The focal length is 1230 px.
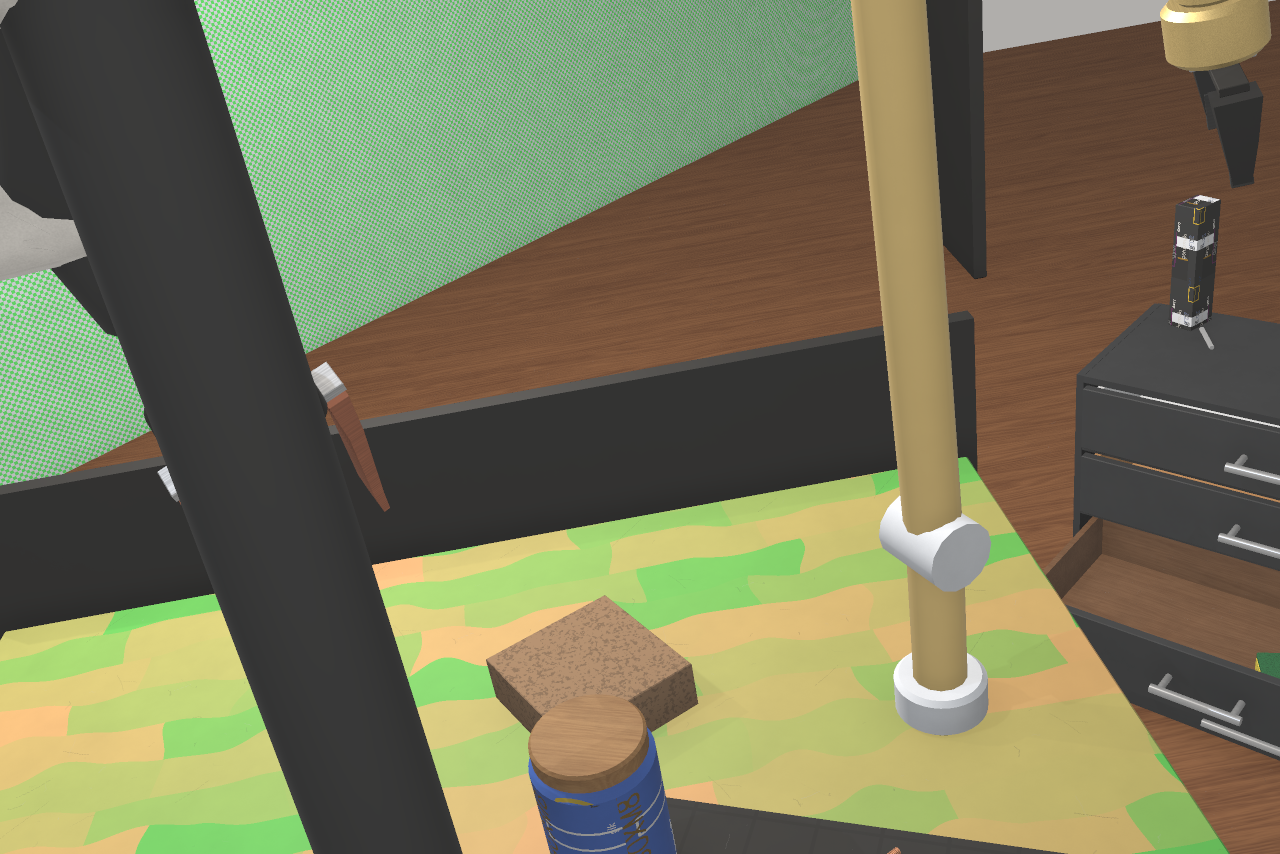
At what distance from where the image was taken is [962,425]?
1.260 m

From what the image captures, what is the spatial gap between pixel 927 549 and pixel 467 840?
1.334 feet

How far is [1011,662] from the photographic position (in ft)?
3.287

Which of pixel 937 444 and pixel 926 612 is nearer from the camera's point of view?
pixel 937 444

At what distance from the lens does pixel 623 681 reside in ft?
3.240

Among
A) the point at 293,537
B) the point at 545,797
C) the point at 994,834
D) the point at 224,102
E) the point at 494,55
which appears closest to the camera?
the point at 224,102

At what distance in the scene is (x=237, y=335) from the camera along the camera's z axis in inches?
13.43

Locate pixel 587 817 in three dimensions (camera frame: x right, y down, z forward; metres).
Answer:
(-0.033, 0.246, 0.774)

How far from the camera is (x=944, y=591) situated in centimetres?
87.4

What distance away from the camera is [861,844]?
863mm

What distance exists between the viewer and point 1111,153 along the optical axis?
12.410ft

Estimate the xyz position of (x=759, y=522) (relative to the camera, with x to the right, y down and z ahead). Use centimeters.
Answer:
(12.0, 9.6, 123.2)

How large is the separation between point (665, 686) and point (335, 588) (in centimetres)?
63.9

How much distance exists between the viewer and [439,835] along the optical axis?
427 millimetres

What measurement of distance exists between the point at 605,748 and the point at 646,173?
358.0cm

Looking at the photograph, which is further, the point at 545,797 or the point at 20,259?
the point at 545,797

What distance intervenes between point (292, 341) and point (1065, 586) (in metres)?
1.507
